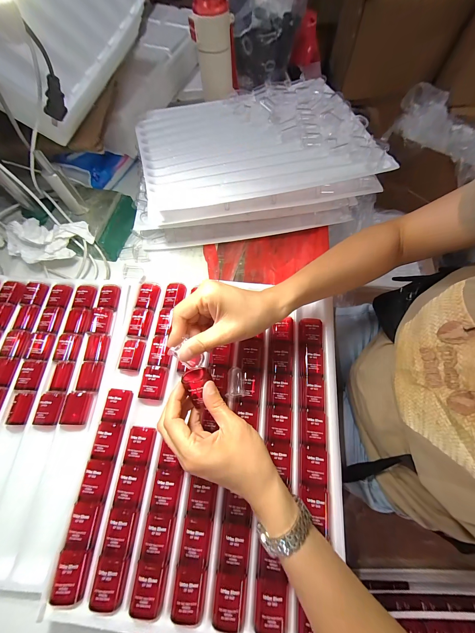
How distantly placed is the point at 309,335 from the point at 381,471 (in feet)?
0.71

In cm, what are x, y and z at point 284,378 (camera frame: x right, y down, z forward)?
(6.1, 8.1, 30.9)

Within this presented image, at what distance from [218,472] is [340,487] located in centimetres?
15.9

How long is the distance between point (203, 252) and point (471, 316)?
37.8cm

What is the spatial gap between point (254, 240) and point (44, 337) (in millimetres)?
382

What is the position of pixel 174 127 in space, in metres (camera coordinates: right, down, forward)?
(-0.118, -0.355, 0.447)

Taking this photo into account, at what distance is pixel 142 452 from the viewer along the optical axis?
27.8 cm

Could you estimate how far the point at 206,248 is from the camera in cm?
44.9

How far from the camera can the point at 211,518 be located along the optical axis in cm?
25.7

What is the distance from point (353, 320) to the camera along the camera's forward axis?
0.44m

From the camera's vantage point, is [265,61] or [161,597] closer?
[161,597]

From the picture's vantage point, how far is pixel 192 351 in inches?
9.16

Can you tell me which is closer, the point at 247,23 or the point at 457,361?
the point at 457,361

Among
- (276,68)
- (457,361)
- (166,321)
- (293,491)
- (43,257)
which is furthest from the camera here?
(276,68)

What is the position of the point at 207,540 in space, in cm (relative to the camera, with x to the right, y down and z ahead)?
(-3.1, 23.3, 24.7)

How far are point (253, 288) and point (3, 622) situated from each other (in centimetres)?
49.1

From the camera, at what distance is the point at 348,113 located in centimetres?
43.7

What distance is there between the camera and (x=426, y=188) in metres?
0.90

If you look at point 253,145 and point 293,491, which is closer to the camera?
point 293,491

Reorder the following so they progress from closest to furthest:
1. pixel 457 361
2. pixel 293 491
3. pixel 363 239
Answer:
1. pixel 457 361
2. pixel 293 491
3. pixel 363 239

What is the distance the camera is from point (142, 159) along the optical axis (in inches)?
15.74

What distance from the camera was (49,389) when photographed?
13.18 inches

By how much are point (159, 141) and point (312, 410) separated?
1.650 feet
